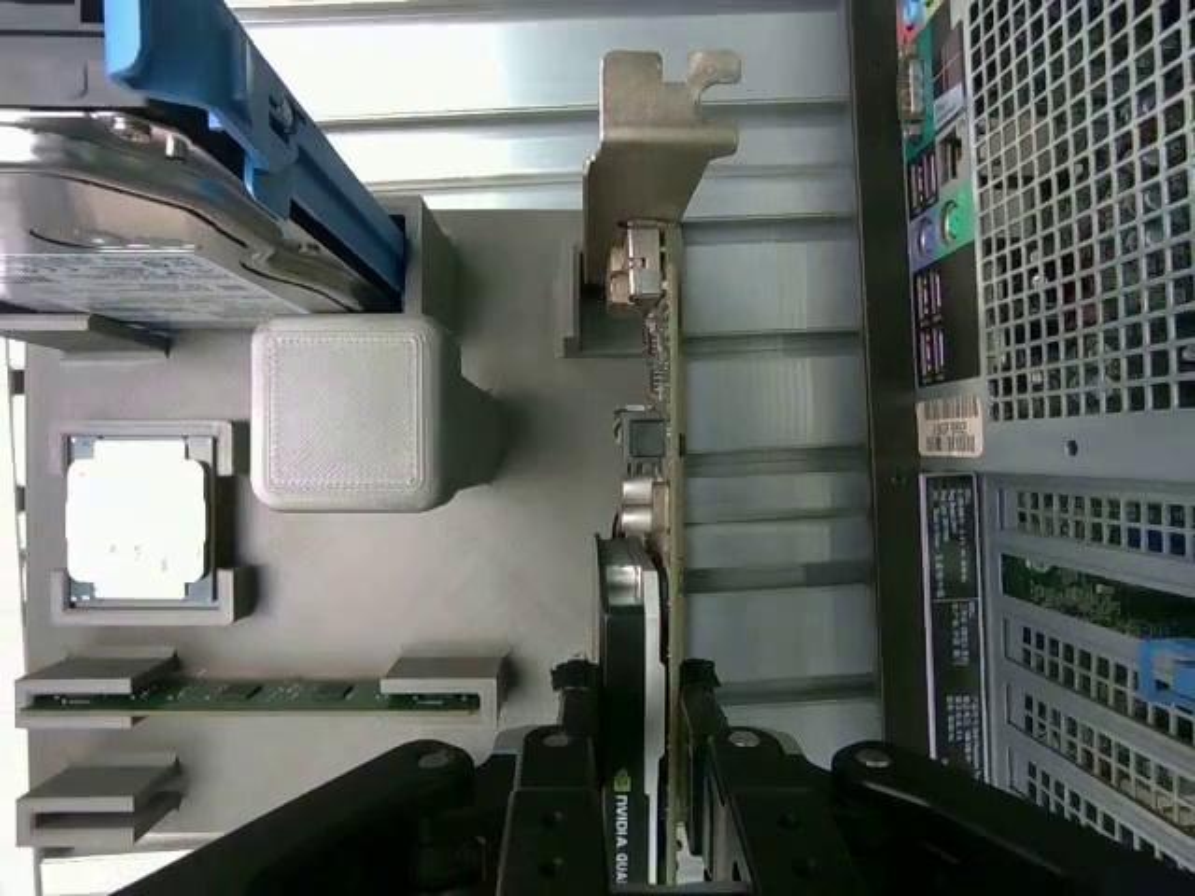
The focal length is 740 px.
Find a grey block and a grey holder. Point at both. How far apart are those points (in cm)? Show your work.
Grey block: at (478, 676), depth ≈ 22.5 cm
Grey holder: at (370, 420), depth ≈ 10.5 cm
Gap in the image plane ≈ 7.3 cm
Depth gap = 22.5 - 10.5 = 12.0 cm
Straight-line distance = sqrt(gap in the image plane^2 + depth gap^2) = sqrt(7.3^2 + 12.0^2) = 14.0 cm
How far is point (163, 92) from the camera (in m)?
0.091
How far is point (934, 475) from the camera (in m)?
0.234
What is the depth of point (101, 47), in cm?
9.5
